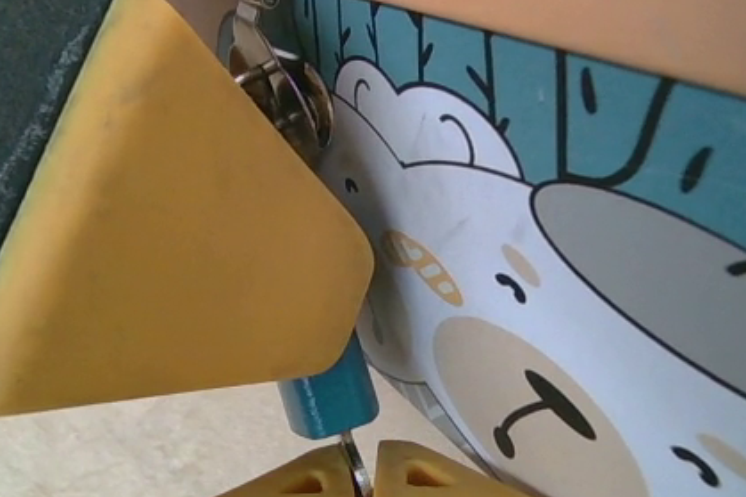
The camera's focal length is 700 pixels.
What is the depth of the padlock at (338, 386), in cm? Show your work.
True span ≈ 1.1 cm
Endpoints: (284, 405), (370, 376)
Span in the image = √((370 − 284)² + (405 − 376)²) = 91 px
Depth = focal length × true span / span in the image = 700 × 1.1 / 91 = 8.5 cm
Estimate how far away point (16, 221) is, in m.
0.051
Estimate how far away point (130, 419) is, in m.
0.211
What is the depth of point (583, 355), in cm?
6.0
